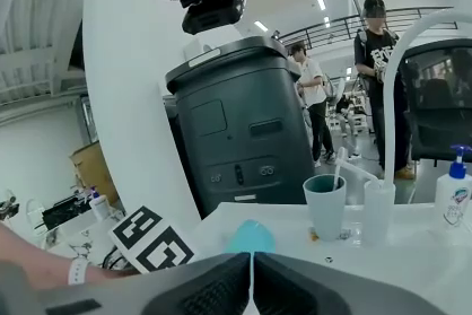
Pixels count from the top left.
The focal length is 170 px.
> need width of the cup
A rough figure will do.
around 67 mm
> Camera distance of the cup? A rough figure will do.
around 293 mm
